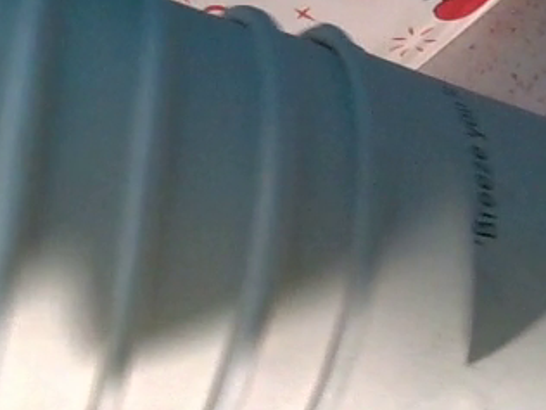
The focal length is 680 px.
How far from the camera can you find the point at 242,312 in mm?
90

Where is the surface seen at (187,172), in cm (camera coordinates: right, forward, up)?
(-1.1, 8.6, 0.4)

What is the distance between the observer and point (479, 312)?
4.10 inches

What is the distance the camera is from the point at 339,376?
9.9cm

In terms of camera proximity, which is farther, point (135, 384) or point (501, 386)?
point (501, 386)

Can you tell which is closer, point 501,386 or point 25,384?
point 25,384

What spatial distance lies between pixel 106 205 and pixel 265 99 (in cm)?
2.6

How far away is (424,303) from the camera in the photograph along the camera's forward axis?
3.95 inches

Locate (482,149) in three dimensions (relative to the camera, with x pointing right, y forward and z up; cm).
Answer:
(3.3, 11.1, 0.9)

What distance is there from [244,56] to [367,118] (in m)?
0.020

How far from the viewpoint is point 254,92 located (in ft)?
0.305

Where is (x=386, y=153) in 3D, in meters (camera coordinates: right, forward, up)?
(0.016, 0.099, 0.007)

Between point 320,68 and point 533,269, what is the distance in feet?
0.150

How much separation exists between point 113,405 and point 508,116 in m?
0.084

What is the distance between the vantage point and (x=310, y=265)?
0.093 m

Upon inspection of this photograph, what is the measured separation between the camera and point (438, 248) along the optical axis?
0.101 meters

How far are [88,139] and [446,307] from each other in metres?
0.057

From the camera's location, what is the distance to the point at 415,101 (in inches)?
4.30

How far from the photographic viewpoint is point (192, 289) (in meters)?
0.087

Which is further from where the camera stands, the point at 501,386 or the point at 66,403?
the point at 501,386
